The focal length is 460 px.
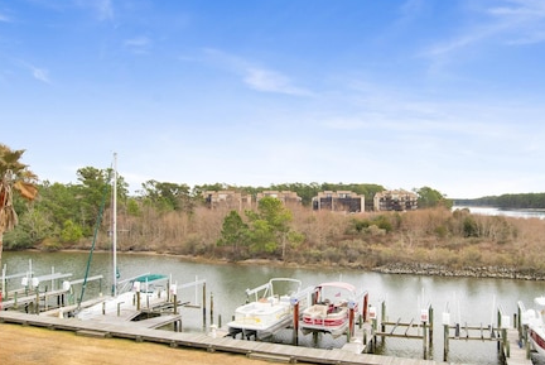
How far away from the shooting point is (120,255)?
133ft

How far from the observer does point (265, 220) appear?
36356 mm

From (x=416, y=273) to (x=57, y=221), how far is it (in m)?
35.9

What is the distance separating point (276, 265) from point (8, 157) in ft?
86.6

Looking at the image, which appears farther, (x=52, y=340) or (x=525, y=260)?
(x=525, y=260)

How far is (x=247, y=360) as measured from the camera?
432 inches

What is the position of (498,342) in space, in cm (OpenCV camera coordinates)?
(710, 503, 1365)

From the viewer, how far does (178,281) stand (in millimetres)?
26961

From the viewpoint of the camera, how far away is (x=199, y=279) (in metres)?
26.7

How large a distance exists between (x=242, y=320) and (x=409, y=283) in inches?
543

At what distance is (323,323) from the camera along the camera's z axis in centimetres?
1454

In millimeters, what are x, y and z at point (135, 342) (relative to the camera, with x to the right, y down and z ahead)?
(-3630, 4303, 12541)

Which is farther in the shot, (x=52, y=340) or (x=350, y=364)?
(x=52, y=340)

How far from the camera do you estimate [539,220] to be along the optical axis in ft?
127

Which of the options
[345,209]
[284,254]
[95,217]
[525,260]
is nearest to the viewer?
[525,260]

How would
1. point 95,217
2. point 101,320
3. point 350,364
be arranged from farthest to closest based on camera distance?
point 95,217 → point 101,320 → point 350,364

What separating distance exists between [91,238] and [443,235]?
3275 centimetres

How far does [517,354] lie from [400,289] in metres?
11.7

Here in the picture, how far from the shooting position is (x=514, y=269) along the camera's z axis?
91.5ft

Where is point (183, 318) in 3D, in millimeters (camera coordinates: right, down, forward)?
(-3560, 5538, 18840)

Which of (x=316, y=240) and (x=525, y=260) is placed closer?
(x=525, y=260)

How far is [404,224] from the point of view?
42.4m

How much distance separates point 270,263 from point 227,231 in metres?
4.47
